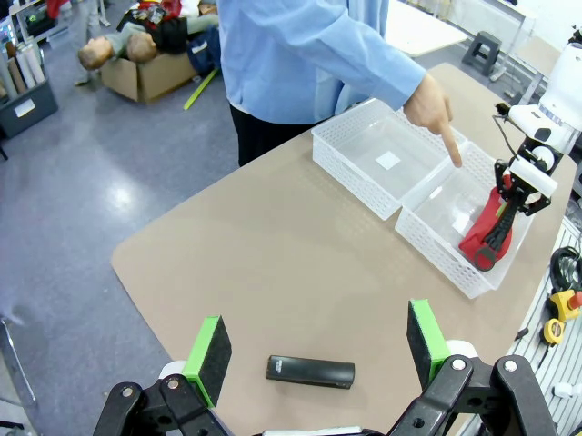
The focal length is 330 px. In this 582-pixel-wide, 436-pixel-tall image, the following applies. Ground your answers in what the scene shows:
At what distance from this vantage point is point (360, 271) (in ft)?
1.746

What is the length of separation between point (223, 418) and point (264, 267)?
24.0 centimetres

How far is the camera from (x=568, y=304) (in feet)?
1.979

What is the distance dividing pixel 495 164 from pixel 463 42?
4078 mm

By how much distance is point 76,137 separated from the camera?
74.30 inches

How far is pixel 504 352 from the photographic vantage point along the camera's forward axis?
1.526 feet

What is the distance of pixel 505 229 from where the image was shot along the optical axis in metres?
0.469

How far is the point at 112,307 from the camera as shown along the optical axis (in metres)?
1.323

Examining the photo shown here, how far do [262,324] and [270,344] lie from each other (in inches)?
1.28

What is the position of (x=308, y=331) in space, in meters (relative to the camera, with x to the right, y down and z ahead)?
(0.025, 0.160, 0.471)

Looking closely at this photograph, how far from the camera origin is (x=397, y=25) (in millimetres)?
1147

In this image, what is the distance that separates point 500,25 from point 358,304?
14.718ft

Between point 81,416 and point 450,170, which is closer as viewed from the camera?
point 450,170

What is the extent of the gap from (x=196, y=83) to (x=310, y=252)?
7.105 feet

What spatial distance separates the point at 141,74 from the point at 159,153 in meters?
0.598

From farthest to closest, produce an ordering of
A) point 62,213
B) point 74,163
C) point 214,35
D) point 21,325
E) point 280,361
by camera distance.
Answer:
point 214,35, point 74,163, point 62,213, point 21,325, point 280,361

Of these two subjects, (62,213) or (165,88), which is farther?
(165,88)

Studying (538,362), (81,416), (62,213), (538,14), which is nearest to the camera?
(538,362)

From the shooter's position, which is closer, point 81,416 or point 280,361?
point 280,361

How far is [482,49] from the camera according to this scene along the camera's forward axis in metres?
3.114

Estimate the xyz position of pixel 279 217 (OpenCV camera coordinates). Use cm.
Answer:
(-2.1, -1.1, 57.4)

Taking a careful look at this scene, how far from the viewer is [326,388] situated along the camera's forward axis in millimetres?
426

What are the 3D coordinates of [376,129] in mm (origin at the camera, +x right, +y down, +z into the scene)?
(195, -220, 730)
